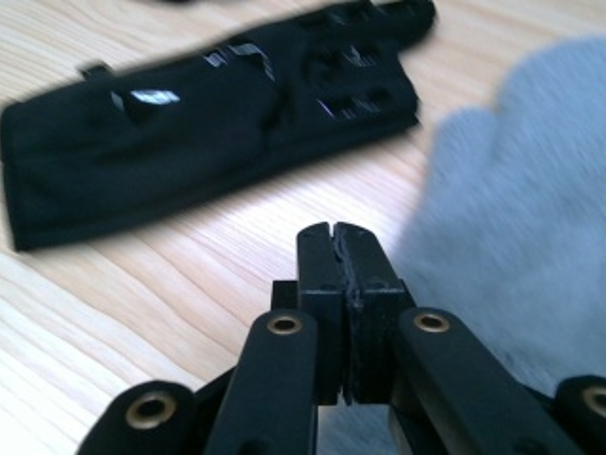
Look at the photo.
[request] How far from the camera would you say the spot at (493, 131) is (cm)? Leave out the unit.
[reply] 16.6
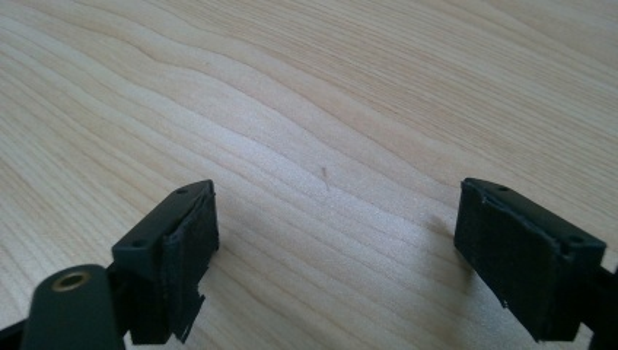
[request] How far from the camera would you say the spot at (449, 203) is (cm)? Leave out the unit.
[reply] 11.0
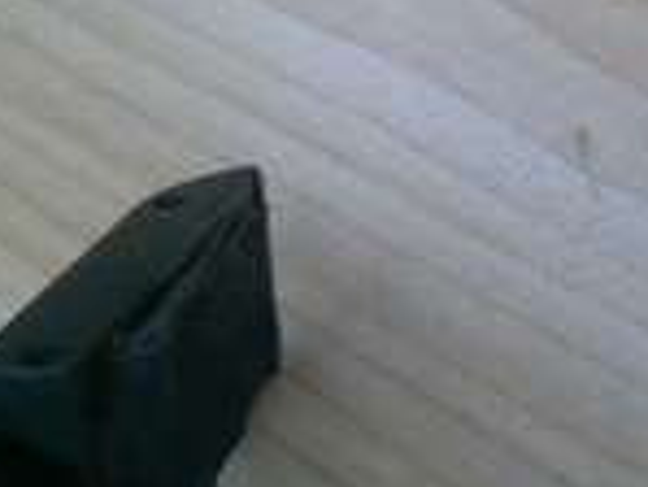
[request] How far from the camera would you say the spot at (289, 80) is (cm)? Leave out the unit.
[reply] 12.3
